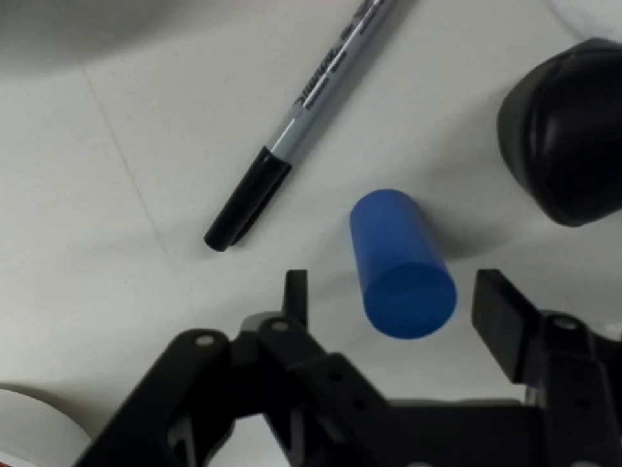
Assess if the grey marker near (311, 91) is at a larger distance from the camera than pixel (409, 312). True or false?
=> true
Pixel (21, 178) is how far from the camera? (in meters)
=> 0.189
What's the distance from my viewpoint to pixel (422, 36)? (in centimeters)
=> 16.7
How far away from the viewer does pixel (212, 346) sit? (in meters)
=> 0.113
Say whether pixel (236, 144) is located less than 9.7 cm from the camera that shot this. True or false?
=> false
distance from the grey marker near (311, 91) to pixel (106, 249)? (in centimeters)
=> 11.0
